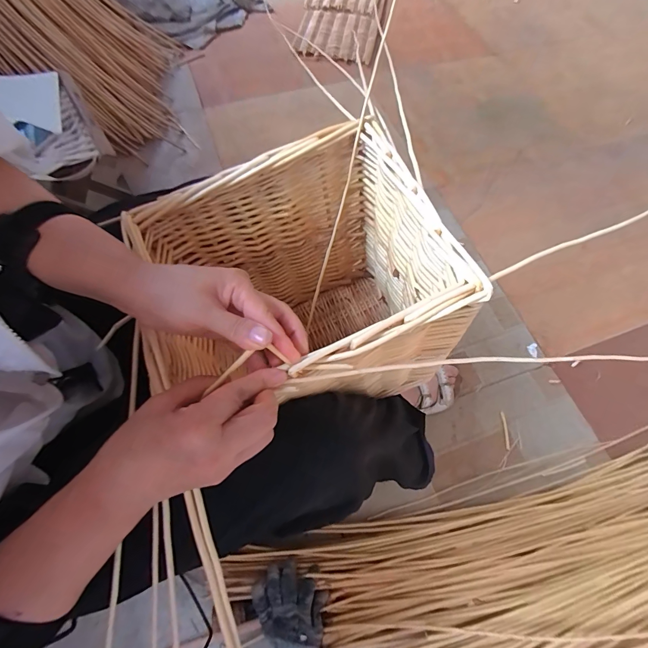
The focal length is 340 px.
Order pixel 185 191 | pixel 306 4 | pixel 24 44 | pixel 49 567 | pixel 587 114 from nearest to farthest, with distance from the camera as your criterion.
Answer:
pixel 49 567
pixel 185 191
pixel 24 44
pixel 587 114
pixel 306 4

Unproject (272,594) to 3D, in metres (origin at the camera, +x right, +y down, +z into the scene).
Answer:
(-0.083, 0.433, 0.544)

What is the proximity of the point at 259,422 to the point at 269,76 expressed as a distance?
1.412m

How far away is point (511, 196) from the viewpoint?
1065 mm

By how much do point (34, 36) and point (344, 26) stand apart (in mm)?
1021

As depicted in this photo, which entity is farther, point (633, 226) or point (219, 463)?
point (633, 226)

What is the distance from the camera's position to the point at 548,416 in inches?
29.12

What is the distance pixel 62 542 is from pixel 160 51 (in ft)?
4.886

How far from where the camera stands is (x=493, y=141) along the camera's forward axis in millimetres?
1137

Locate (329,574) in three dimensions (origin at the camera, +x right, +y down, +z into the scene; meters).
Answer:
(0.010, 0.413, 0.559)

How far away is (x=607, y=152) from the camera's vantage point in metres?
1.051

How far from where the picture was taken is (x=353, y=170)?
0.405 metres

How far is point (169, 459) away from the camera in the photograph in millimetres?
206

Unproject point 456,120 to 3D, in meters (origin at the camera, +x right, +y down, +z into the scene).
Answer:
(0.462, -0.708, 1.183)

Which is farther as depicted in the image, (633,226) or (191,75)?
(191,75)

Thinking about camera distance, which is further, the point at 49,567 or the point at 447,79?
the point at 447,79

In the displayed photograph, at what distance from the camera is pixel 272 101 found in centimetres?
119.5

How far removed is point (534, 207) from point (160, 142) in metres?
1.145

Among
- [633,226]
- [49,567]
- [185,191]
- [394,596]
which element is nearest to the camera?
[49,567]

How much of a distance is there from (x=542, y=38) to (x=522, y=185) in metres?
0.730

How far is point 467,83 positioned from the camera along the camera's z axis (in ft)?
3.818

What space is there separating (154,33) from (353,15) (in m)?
0.724

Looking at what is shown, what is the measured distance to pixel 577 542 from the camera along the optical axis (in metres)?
0.613
